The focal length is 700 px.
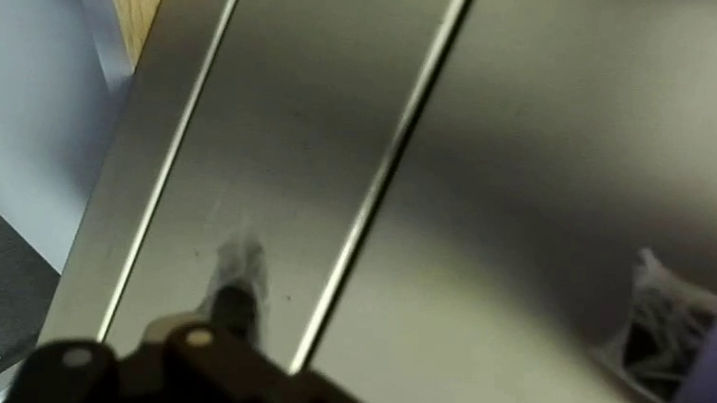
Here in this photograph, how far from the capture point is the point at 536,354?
16.8 cm

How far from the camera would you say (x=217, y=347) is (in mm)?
111

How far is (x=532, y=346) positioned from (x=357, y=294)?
0.049 metres

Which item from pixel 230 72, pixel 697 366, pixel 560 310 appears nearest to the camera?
pixel 697 366

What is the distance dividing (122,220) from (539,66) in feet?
0.480

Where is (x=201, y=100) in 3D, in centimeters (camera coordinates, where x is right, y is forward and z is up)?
(-5.1, 22.3, 3.3)

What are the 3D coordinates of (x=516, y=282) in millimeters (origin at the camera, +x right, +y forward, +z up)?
(38, 171, -20)

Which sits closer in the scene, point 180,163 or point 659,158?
point 659,158

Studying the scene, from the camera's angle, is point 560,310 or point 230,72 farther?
point 230,72

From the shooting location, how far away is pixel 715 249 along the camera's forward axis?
14.9cm

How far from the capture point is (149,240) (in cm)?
23.0

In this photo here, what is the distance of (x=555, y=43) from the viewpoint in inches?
6.64

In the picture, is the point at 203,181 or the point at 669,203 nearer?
the point at 669,203

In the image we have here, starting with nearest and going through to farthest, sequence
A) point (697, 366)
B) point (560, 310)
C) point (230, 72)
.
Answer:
point (697, 366), point (560, 310), point (230, 72)

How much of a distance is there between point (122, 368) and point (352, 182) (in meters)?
0.096

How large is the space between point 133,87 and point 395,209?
11.0 cm

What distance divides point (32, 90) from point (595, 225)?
0.329 meters

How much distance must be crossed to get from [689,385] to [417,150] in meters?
0.087

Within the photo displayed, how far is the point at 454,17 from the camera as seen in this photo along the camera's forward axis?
0.182 metres

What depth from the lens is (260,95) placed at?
0.211m

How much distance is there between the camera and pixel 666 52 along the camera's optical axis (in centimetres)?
15.7

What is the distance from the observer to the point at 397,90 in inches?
7.38

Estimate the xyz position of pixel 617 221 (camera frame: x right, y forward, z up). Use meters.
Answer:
(0.057, 0.160, -0.005)
